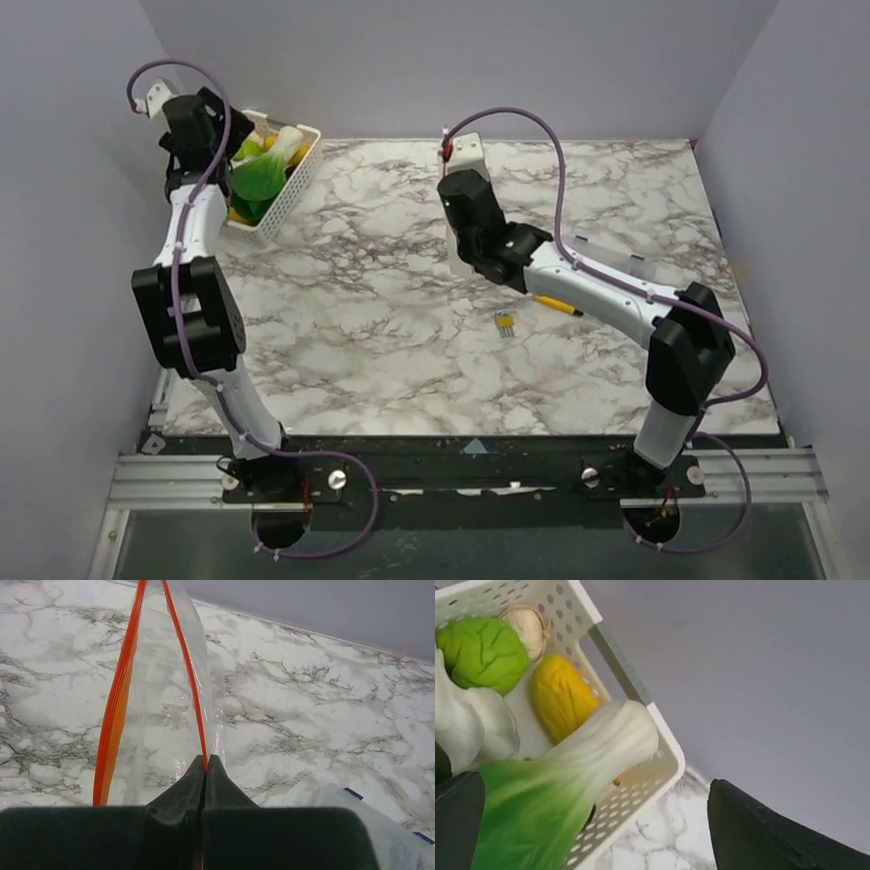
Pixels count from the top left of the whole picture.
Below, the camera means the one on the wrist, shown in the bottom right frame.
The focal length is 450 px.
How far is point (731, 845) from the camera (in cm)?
11.8
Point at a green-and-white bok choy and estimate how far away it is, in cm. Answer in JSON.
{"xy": [539, 798], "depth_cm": 25.5}
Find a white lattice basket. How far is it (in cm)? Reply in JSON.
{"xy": [620, 677], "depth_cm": 37.9}
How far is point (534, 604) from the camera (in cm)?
39.6
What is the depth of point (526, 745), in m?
0.40
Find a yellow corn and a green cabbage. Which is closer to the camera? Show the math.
Yellow corn: at (562, 695), depth ≈ 37.7 cm
Green cabbage: at (480, 652), depth ≈ 32.1 cm
Depths: 32.1 < 37.7
Answer: green cabbage
